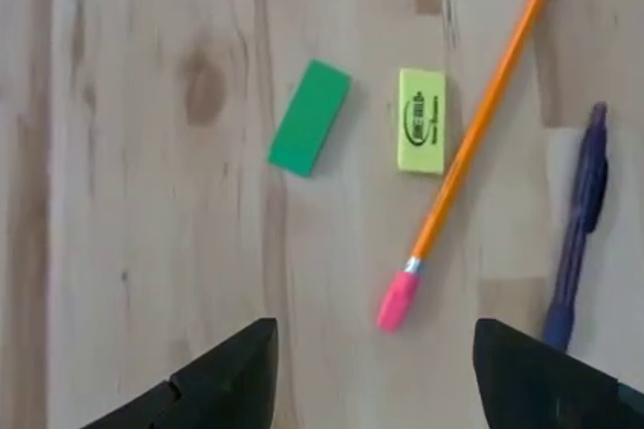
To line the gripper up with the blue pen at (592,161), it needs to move 105 millimetres right.
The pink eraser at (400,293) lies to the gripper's right.
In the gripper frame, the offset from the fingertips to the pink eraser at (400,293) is 15 millimetres right, 30 millimetres down and 94 millimetres forward.
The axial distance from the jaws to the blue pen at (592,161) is 132 millimetres.
